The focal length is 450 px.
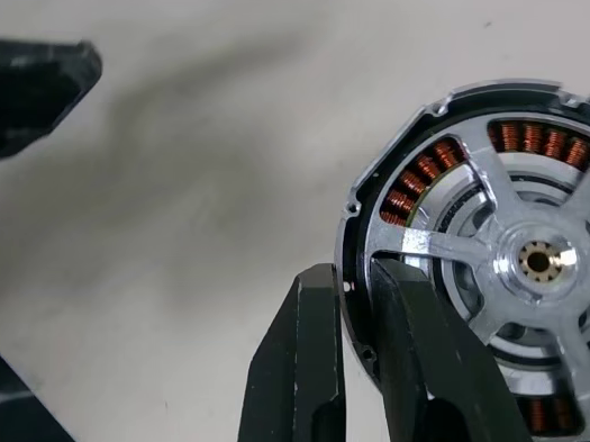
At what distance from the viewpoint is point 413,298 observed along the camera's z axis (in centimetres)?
7.6

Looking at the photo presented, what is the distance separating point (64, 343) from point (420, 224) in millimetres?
142

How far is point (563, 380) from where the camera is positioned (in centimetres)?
8.7

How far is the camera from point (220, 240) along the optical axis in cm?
16.4

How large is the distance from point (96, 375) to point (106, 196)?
0.07 m

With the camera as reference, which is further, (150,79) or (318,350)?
(150,79)

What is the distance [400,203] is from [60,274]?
0.14m

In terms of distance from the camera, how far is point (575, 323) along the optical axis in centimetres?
8.8

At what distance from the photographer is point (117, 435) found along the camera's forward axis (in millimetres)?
150

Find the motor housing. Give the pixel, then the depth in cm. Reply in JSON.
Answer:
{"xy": [397, 200], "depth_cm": 10.1}

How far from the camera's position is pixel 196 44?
193 mm

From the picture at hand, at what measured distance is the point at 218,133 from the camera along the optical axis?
6.97 inches

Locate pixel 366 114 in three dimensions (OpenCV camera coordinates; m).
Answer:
(0.027, -0.040, 0.166)

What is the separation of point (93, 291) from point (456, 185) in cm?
14.1

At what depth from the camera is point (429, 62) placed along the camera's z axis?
166 mm

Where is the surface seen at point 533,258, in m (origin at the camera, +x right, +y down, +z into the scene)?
(0.051, 0.008, 0.092)

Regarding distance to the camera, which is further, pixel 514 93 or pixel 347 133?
pixel 347 133

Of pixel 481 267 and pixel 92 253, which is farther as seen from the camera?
pixel 92 253
